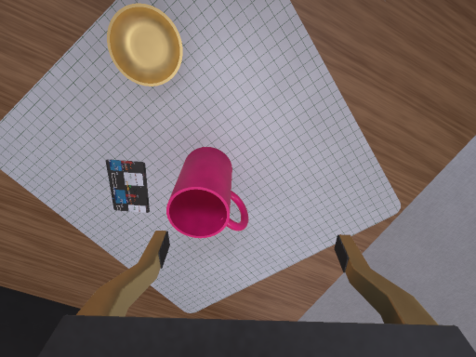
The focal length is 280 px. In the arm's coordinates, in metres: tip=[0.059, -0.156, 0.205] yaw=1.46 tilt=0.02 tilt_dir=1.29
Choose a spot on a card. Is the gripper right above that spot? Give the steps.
Card: pixel (128, 185)
Spot straight below the gripper: (245, 125)
Error right in the picture: about -0.167 m
Error up in the picture: about -0.090 m
Picture right, in the arm's axes = (cos(yaw), sin(yaw)) = (cos(1.46), sin(1.46)) = (0.111, 0.994)
Picture up, in the arm's axes = (-sin(yaw), cos(yaw)) = (-0.994, 0.111)
Move = error right * picture right + error up * picture up = -0.167 * (0.111, 0.994) + (-0.090) * (-0.994, 0.111) = (0.071, -0.176) m
Target = tip + move = (0.059, -0.156) + (0.071, -0.176) = (0.130, -0.332) m
Length of the move = sqrt(0.071^2 + (-0.176)^2) = 0.190 m
Lined up (within 0.02 m)? 0.190 >= 0.02, so no
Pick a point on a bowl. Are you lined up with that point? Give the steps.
Bowl: pixel (144, 45)
Spot straight below the gripper: (245, 125)
Error right in the picture: about -0.114 m
Error up in the picture: about 0.093 m
Picture right, in the arm's axes = (cos(yaw), sin(yaw)) = (cos(1.46), sin(1.46)) = (0.111, 0.994)
Picture up, in the arm's axes = (-sin(yaw), cos(yaw)) = (-0.994, 0.111)
Move = error right * picture right + error up * picture up = -0.114 * (0.111, 0.994) + 0.093 * (-0.994, 0.111) = (-0.105, -0.103) m
Target = tip + move = (0.059, -0.156) + (-0.105, -0.103) = (-0.046, -0.259) m
Length of the move = sqrt((-0.105)^2 + (-0.103)^2) = 0.147 m
Lined up (within 0.02 m)? 0.147 >= 0.02, so no
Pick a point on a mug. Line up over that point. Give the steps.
Mug: pixel (202, 204)
Spot straight below the gripper: (245, 125)
Error right in the picture: about -0.057 m
Error up in the picture: about -0.094 m
Picture right, in the arm's axes = (cos(yaw), sin(yaw)) = (cos(1.46), sin(1.46)) = (0.111, 0.994)
Picture up, in the arm's axes = (-sin(yaw), cos(yaw)) = (-0.994, 0.111)
Move = error right * picture right + error up * picture up = -0.057 * (0.111, 0.994) + (-0.094) * (-0.994, 0.111) = (0.087, -0.067) m
Target = tip + move = (0.059, -0.156) + (0.087, -0.067) = (0.146, -0.223) m
Length of the move = sqrt(0.087^2 + (-0.067)^2) = 0.110 m
Already lined up (within 0.02 m)? 0.110 >= 0.02, so no
